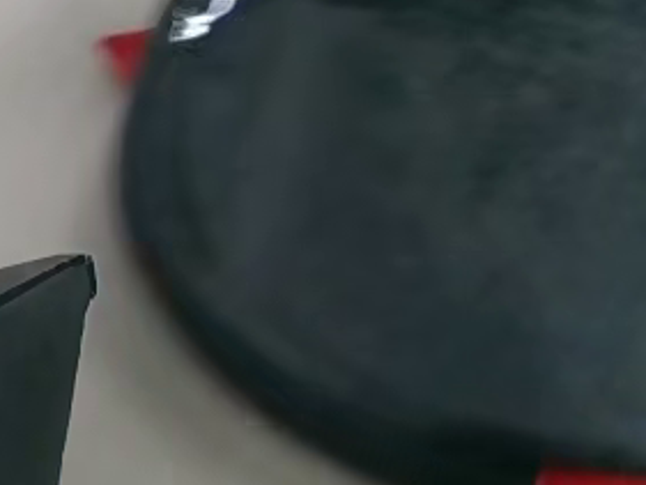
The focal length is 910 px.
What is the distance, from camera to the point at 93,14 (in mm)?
254

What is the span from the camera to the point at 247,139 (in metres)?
0.201

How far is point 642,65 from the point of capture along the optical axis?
0.627 ft

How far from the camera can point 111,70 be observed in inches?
9.31

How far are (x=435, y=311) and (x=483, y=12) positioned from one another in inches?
2.93

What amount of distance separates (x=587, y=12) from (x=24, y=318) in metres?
0.157

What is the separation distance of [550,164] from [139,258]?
89 mm

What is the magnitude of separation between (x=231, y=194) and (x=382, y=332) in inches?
1.85

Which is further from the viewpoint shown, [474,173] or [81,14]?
[81,14]

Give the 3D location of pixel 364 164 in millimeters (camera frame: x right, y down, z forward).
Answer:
(9, -17, 194)

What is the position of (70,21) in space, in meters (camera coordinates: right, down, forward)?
(-0.071, -0.062, 0.253)

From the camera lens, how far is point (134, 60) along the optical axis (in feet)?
0.751

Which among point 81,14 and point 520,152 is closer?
point 520,152

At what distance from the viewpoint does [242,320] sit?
17.6 cm

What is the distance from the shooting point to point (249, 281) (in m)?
0.181

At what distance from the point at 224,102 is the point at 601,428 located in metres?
0.108

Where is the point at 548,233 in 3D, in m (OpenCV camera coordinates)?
(0.044, -0.002, 0.179)

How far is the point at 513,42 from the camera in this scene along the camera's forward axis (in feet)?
0.653

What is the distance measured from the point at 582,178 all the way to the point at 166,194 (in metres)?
0.088

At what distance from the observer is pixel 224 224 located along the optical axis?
0.623 ft
